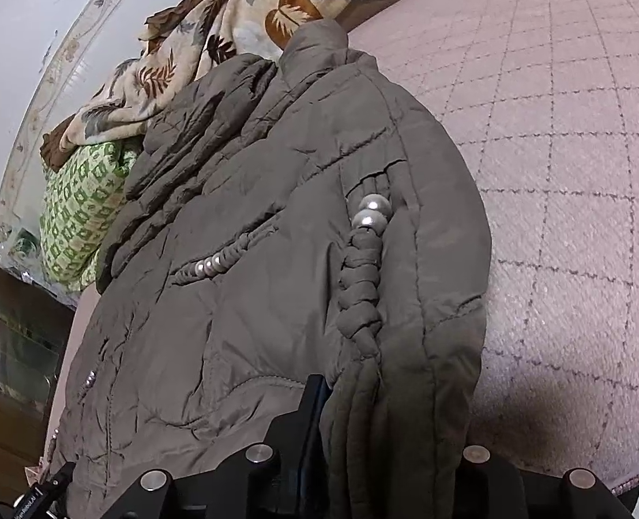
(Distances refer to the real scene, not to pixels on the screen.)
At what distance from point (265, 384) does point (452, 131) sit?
0.158 metres

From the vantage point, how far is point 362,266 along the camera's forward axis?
4.51 inches

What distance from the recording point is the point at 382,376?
92 mm

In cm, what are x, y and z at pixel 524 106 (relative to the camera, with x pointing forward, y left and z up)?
(14.7, -10.1, 8.1)

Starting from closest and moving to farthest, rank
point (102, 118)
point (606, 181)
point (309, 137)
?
1. point (606, 181)
2. point (309, 137)
3. point (102, 118)

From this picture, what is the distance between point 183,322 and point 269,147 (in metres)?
0.131

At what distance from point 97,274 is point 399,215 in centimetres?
52.3

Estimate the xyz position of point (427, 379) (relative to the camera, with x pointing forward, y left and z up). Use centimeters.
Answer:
(8.5, -2.8, -3.1)

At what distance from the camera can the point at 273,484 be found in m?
0.069

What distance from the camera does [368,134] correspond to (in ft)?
0.499

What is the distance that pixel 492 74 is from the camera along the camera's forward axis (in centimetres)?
18.2

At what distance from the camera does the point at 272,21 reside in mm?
551

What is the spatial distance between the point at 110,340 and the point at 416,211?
0.312 meters

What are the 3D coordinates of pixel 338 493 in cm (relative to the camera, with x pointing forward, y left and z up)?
(7.2, -0.3, -5.6)

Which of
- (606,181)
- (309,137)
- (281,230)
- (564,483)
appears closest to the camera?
(564,483)

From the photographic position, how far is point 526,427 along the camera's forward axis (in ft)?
0.273

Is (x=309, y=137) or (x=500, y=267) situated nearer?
(x=500, y=267)

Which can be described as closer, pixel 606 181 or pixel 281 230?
pixel 606 181

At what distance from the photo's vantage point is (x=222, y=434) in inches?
5.07

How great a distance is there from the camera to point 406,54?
29.2 cm

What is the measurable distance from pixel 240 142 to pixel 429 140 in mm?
250

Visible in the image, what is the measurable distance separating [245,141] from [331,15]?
379 millimetres
